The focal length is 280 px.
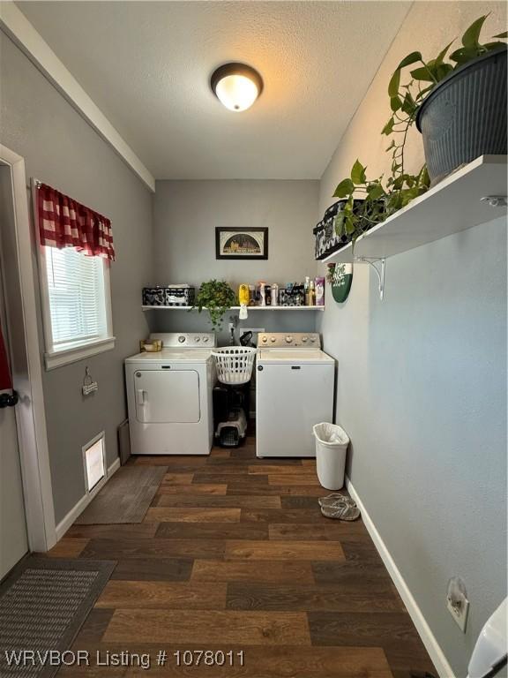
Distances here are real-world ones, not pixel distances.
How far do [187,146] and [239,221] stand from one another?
879 mm

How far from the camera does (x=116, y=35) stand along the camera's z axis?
1.40 meters

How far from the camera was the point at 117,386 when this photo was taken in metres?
2.33

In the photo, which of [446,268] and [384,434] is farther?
[384,434]

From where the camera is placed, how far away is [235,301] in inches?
120

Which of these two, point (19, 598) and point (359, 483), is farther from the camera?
point (359, 483)

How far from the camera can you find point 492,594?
31.4 inches

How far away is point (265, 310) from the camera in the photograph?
3.16 metres

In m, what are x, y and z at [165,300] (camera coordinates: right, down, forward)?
(-0.91, -0.39, 2.87)

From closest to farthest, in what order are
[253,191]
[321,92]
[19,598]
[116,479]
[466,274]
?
[466,274], [19,598], [321,92], [116,479], [253,191]

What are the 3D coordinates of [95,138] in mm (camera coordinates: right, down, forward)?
(-1117, -1416, 1969)

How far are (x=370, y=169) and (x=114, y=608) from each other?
261cm

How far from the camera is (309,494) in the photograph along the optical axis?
2004 millimetres

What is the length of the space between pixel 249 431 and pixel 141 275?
1.96 metres

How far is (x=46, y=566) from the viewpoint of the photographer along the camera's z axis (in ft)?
4.75

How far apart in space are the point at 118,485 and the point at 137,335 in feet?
4.32

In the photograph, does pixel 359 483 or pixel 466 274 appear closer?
pixel 466 274

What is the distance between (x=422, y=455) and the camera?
1.14 meters

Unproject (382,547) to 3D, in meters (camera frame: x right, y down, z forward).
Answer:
(0.69, 1.11, 1.49)

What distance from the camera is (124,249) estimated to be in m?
2.46

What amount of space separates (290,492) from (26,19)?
302 cm

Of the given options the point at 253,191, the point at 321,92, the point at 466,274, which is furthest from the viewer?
the point at 253,191

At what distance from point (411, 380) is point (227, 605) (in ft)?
4.28
